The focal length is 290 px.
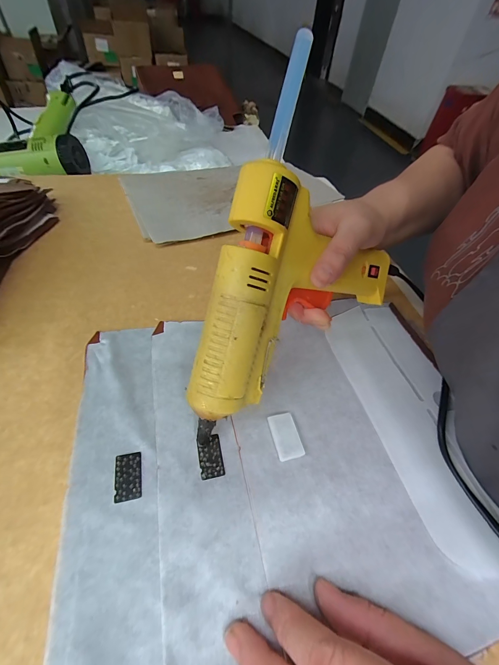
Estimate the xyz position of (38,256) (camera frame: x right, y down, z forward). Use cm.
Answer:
(-23.9, -8.6, 33.0)

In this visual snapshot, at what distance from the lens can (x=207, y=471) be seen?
195mm

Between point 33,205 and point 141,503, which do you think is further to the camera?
point 33,205

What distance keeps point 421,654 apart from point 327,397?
0.141 meters

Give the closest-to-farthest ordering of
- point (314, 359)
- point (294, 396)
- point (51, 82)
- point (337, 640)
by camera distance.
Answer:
point (337, 640) < point (294, 396) < point (314, 359) < point (51, 82)

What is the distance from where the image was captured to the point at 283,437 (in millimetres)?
210

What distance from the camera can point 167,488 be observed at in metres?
0.188

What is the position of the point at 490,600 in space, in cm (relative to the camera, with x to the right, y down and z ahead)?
(13.4, 15.0, 16.2)

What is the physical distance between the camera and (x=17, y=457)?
0.195 m

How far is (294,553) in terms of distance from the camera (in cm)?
17.0

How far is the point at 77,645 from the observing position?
141mm

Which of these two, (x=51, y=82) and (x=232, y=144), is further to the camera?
(x=232, y=144)

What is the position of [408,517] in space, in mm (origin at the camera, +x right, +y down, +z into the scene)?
(101, 118, 186)

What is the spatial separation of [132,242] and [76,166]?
11.05 inches

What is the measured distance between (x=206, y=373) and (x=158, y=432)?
66 mm

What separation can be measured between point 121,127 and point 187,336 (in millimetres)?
505

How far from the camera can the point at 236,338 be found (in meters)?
0.179

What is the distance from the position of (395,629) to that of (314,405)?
0.126 meters

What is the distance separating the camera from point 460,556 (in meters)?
0.174

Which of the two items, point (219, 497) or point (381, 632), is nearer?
point (381, 632)

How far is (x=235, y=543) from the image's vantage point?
172 mm

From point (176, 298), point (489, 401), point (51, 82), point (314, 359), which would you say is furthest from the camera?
point (51, 82)

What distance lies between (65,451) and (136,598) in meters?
0.099
